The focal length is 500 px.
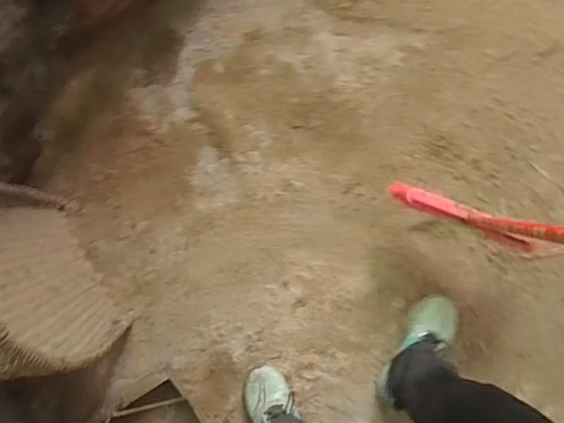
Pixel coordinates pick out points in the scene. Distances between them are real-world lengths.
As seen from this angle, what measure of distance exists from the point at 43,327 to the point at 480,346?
110.4 cm

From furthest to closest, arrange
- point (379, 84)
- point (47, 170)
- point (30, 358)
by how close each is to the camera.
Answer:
point (379, 84) > point (47, 170) > point (30, 358)

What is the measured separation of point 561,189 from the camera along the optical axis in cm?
143.7

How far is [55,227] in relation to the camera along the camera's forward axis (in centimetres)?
122.9

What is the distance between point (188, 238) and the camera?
1327 mm

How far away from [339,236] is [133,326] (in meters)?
0.606

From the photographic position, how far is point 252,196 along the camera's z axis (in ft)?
4.449

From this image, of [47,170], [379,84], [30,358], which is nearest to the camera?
[30,358]

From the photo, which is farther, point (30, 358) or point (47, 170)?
point (47, 170)

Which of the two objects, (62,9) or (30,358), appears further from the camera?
(62,9)

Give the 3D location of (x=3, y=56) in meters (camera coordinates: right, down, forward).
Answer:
(-0.766, -0.423, 1.299)

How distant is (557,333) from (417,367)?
19.85 inches

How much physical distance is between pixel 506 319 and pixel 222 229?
2.612 feet

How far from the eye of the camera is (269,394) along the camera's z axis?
4.066ft

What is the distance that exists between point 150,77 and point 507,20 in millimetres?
1048

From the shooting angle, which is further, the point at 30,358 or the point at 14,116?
the point at 14,116

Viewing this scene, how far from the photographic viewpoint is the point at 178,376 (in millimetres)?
1275

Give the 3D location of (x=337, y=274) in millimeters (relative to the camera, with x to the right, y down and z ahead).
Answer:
(140, 170, 1355)

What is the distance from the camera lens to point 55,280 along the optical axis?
115.5 centimetres

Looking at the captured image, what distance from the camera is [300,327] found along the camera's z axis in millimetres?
1324

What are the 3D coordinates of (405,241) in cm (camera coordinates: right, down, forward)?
(31.9, 8.0, 136.8)

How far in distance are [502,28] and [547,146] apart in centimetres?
38.2

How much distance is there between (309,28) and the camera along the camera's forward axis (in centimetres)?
143.2
